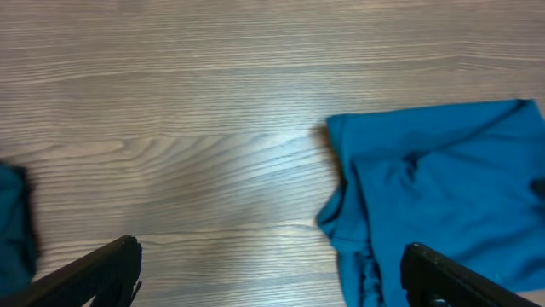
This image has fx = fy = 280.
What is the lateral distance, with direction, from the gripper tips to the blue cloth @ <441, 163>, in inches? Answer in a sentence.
The arm's lateral step to align the jaws with the blue cloth @ <441, 163> is 9.0 in to the right.
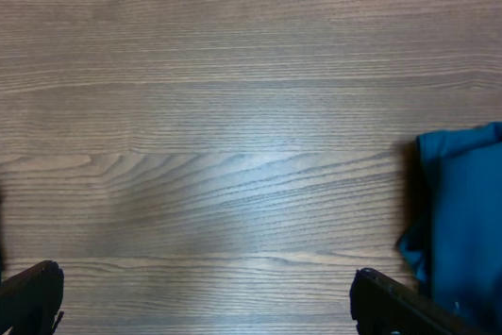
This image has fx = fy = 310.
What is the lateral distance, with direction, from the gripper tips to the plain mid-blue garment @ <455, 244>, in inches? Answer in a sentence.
The arm's lateral step to align the jaws with the plain mid-blue garment @ <455, 244> is 10.4 in to the right.
